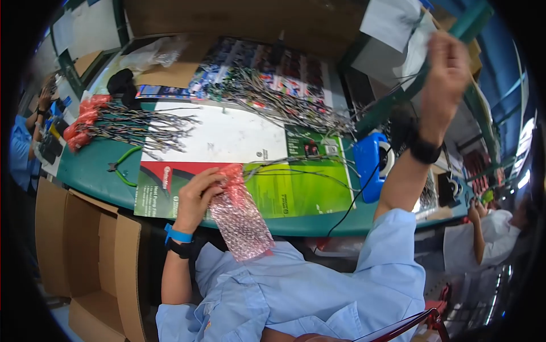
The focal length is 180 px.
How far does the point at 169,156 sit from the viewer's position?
363 millimetres

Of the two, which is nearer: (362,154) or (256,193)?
(256,193)

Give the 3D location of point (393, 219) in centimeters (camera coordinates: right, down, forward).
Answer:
(20.9, 9.3, 25.8)

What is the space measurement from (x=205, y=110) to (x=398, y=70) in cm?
46.9

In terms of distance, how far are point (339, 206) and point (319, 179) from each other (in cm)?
9.5

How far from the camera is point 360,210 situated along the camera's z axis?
465mm

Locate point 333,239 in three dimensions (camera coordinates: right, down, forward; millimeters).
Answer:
(347, 449, 1006)

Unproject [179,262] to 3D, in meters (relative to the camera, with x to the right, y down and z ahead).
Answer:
(-0.197, 0.185, 0.269)

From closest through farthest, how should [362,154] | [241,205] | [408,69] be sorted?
[408,69] < [241,205] < [362,154]

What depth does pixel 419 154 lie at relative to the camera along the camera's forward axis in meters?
0.19

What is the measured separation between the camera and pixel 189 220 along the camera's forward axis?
0.29 meters

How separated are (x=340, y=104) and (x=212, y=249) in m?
0.65

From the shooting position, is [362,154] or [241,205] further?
[362,154]

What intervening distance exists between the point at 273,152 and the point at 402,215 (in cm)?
34.2

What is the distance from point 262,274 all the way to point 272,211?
14.9 centimetres

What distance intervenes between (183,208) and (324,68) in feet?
2.32

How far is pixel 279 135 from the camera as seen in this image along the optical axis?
1.584ft

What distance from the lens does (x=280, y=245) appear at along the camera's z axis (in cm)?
49.3

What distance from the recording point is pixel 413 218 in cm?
24.3

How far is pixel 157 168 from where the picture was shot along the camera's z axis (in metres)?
0.35

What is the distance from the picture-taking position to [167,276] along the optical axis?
253 mm

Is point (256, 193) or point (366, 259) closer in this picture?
point (366, 259)

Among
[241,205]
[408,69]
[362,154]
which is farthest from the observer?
[362,154]
